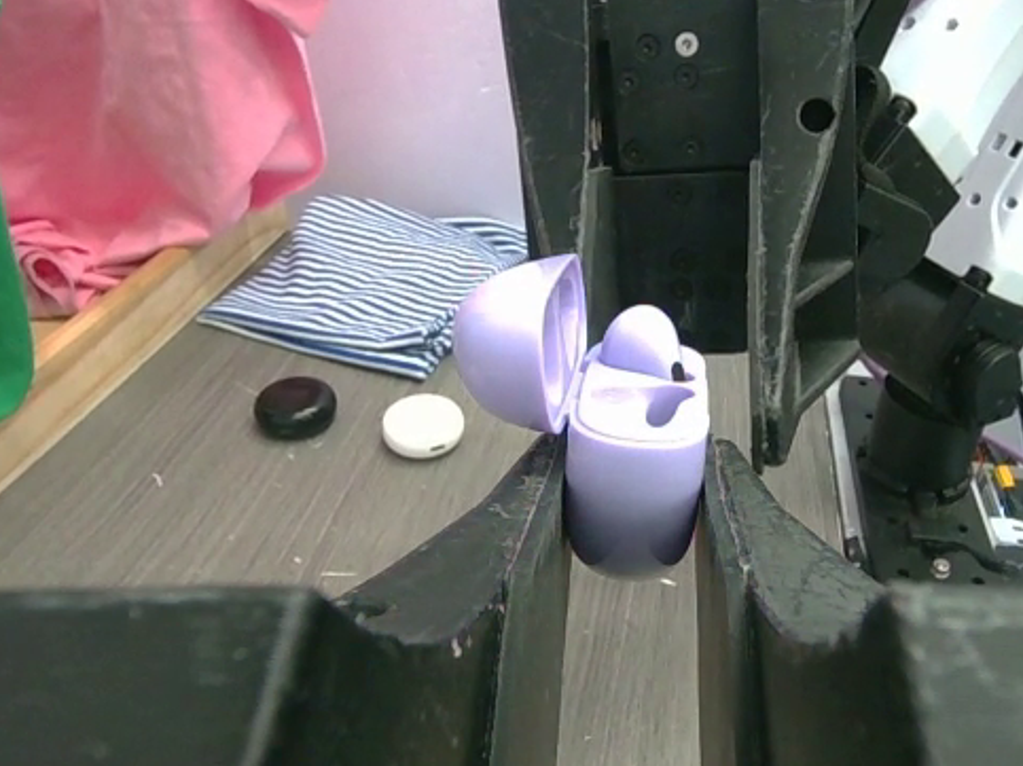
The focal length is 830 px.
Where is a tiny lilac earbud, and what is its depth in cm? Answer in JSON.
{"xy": [640, 343], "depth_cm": 13.2}
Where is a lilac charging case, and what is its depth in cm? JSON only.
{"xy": [634, 428], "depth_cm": 11.4}
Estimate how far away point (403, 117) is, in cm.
75.6
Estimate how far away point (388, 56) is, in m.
0.726
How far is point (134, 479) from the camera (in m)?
0.472
